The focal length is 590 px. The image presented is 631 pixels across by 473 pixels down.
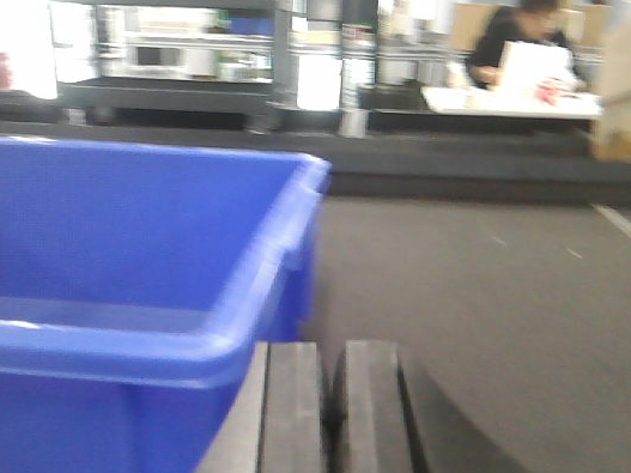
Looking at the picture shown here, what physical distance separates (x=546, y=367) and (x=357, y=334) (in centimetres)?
17.5

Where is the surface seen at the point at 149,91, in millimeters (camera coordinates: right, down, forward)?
(-456, -400, 1620)

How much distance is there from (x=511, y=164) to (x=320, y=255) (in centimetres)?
39.9

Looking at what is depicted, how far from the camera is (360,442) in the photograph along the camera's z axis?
3.32 inches

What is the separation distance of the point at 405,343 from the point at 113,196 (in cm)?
31.3

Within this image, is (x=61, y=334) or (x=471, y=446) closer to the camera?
(x=471, y=446)

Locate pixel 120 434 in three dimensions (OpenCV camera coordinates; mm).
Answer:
(-85, 86, 262)

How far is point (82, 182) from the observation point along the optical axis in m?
0.567

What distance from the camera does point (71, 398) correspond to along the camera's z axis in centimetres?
25.4

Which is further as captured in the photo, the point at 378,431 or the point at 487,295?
the point at 487,295

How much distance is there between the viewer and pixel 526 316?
0.619 metres

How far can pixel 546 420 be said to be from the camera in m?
0.461

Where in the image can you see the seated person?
[528, 30]

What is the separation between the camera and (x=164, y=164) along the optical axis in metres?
0.554

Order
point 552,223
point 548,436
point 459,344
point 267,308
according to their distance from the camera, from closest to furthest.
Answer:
point 267,308
point 548,436
point 459,344
point 552,223

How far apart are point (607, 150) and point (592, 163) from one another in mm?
200

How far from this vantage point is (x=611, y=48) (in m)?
1.109

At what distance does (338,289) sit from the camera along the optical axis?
0.673m
